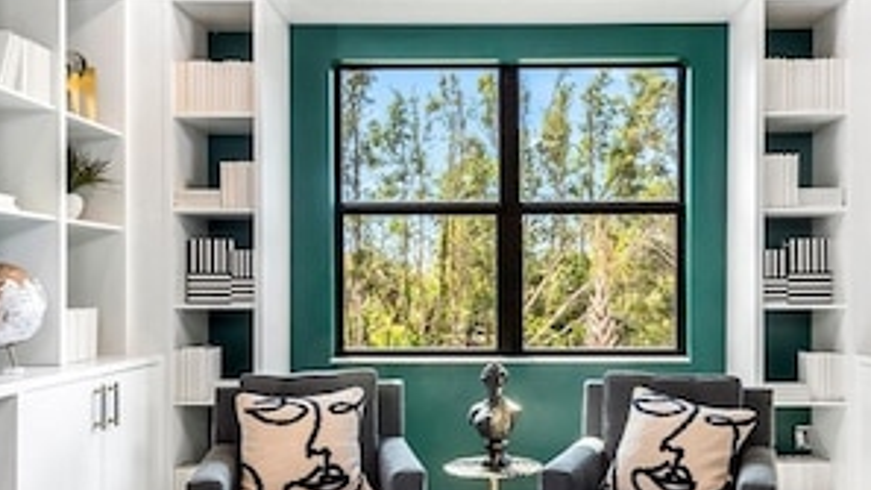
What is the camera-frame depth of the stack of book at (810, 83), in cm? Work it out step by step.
Edge pixels: (762, 86), (846, 86)
Actual span across the view ≈ 39.3 cm
Span in pixels = 846 − 762 = 84 px
Focal length ≈ 950 px
Depth = focal length × actual span / span in pixels = 950 × 39.3 / 84 = 444.5 cm
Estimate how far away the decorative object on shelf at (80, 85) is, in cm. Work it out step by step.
Edge pixels: (80, 52), (80, 116)
Actual span across the view ≈ 27.4 cm
Span in pixels = 116 − 52 = 64 px
Depth = focal length × actual span / span in pixels = 950 × 27.4 / 64 = 406.7 cm
